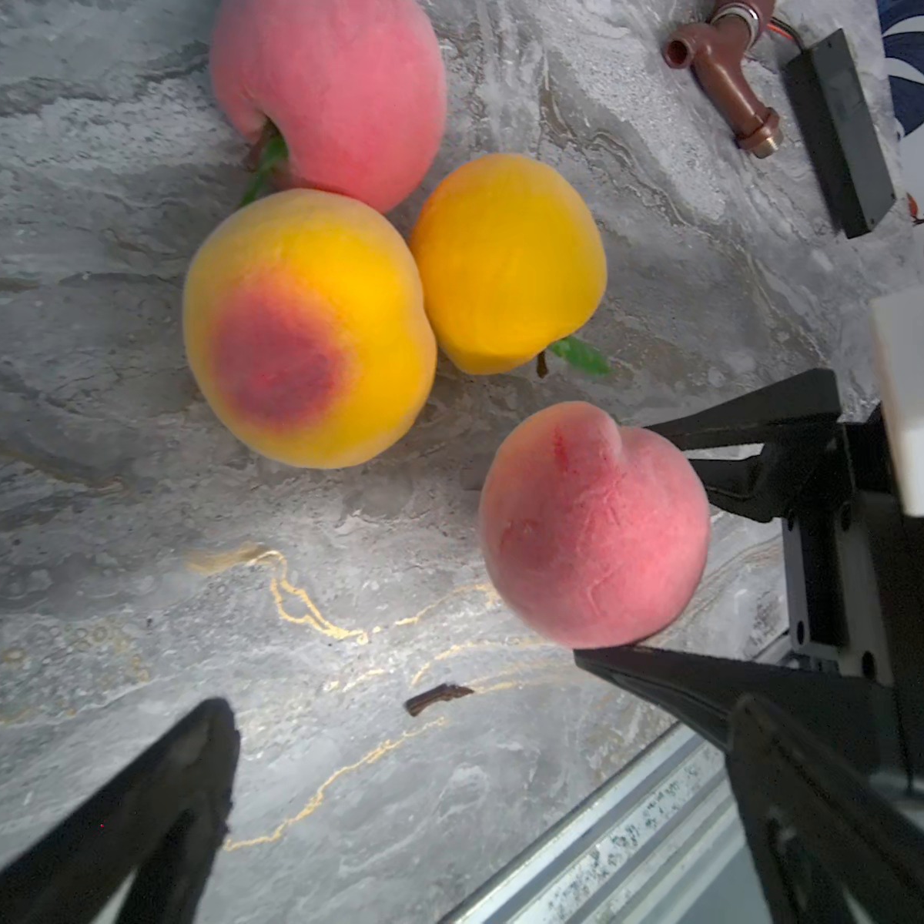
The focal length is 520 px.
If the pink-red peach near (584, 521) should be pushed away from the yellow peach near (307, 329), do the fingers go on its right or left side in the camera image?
left
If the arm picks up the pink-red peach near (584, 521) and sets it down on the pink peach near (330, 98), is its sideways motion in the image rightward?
no
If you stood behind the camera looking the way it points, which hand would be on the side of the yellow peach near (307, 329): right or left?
left
